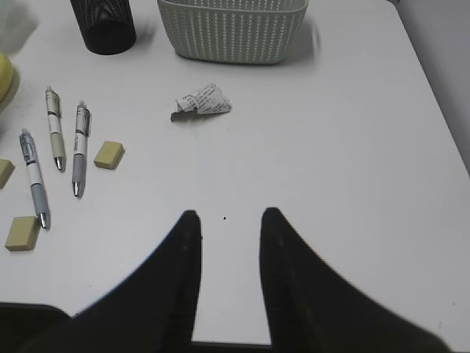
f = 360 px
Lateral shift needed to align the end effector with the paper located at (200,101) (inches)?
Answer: 1.3 inches to the left, roughly.
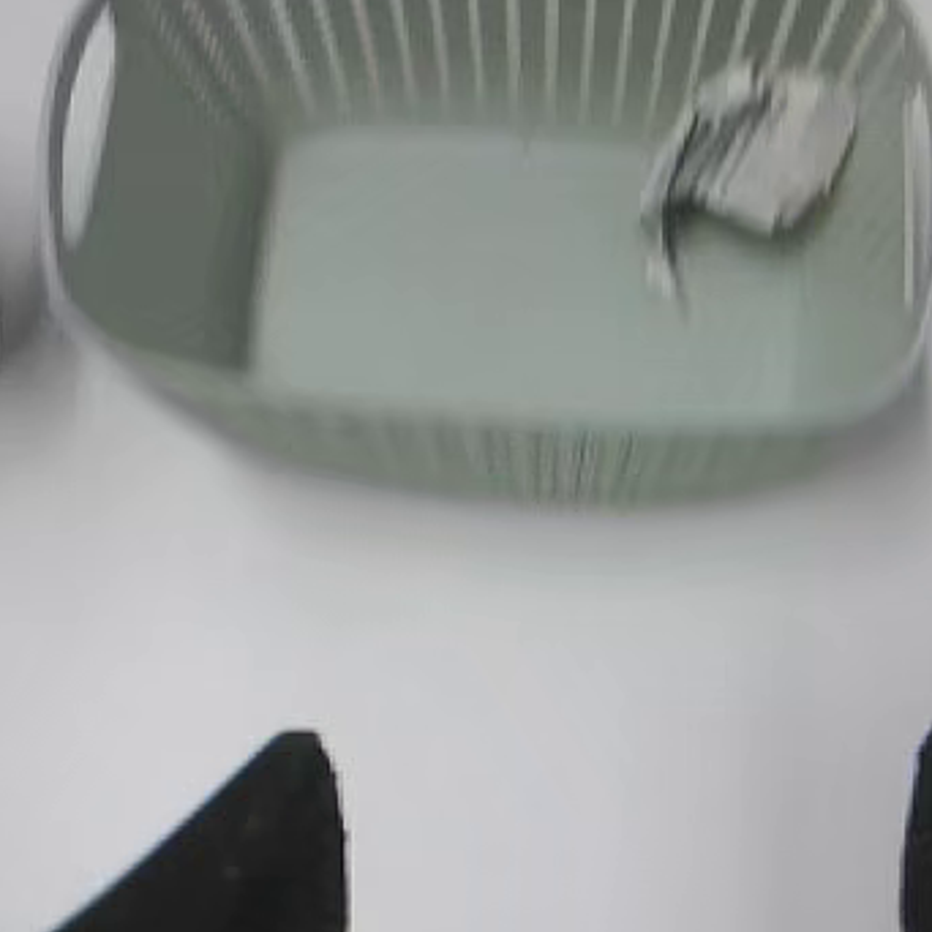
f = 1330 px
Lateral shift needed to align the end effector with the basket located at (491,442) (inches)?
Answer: 1.1 inches to the left, roughly.
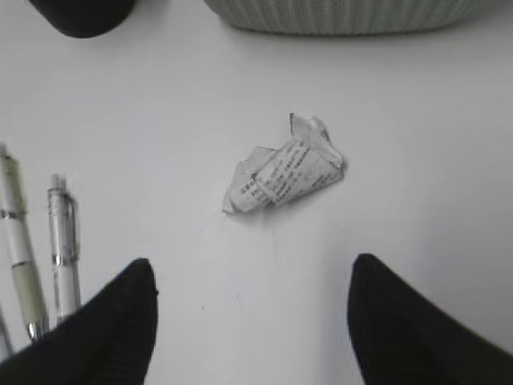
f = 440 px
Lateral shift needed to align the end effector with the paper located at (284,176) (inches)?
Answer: 0.7 inches to the right, roughly.
